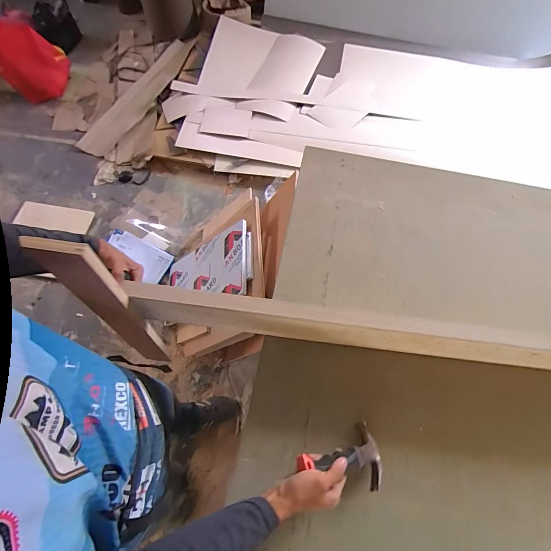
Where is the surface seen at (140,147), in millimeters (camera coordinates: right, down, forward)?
(-762, -724, 1804)

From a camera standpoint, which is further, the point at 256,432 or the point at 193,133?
the point at 193,133

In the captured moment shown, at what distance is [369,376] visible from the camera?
0.66 m

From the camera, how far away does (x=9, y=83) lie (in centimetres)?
185.2

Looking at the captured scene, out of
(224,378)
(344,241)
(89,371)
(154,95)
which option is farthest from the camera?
(154,95)

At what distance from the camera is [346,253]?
765mm

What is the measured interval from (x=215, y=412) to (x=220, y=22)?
2.39m

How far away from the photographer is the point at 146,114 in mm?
1954

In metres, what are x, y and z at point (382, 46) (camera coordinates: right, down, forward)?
(0.717, -1.530, 2.136)

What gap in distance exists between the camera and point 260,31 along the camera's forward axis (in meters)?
2.14

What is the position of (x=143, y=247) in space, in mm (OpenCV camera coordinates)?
(-638, -135, 1543)

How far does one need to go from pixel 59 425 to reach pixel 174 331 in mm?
1110

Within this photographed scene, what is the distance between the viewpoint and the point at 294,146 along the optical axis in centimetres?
188.9

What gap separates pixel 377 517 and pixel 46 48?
8.594 ft

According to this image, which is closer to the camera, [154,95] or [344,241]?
[344,241]

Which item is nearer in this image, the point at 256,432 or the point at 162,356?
the point at 256,432

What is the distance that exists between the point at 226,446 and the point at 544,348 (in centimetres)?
110.0

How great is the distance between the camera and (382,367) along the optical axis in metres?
0.66

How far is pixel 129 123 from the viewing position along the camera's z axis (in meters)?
1.92

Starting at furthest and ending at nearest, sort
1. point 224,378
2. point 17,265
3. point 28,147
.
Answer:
point 28,147
point 224,378
point 17,265

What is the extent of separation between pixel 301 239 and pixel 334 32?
2168mm

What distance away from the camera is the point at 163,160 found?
1769mm

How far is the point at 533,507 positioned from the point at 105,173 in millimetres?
2060
